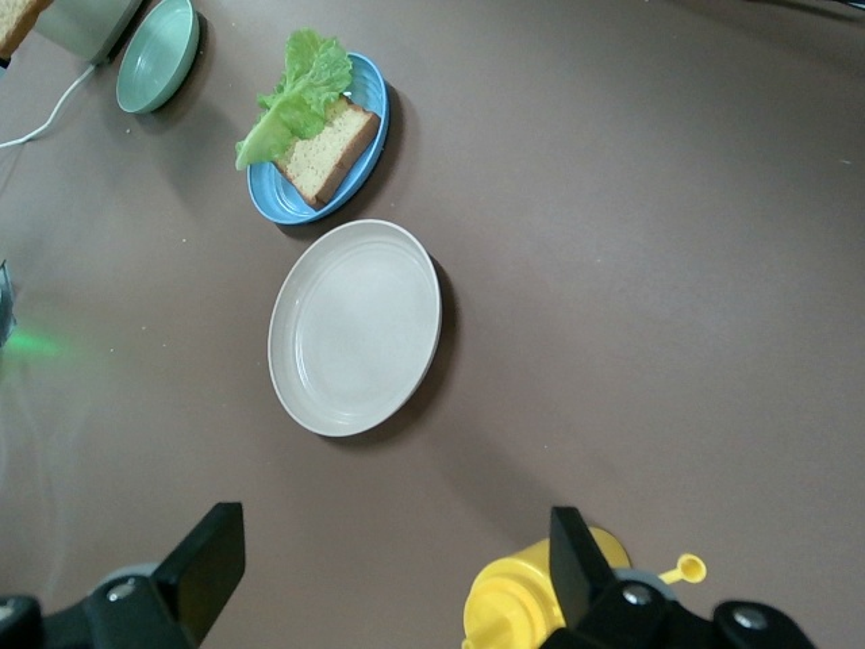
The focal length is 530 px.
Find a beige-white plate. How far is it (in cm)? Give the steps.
Pixel: (353, 329)
Endpoints: (297, 423), (411, 234)
Apparent size = √((411 − 297)² + (423 − 234)²) = 221 px
Real size ≈ 19.8 cm
Distance from the camera = focal length × real size ÷ apparent size = 530 × 19.8 ÷ 221 = 47.5 cm
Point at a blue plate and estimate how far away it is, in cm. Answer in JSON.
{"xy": [373, 83], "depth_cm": 53.3}
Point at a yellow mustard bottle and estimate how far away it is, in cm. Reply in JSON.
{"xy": [521, 601], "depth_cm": 21.6}
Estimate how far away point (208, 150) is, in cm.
71.0
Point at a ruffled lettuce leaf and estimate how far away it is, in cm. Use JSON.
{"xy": [291, 88], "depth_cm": 55.8}
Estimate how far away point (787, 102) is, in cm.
34.7
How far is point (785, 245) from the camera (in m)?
0.327
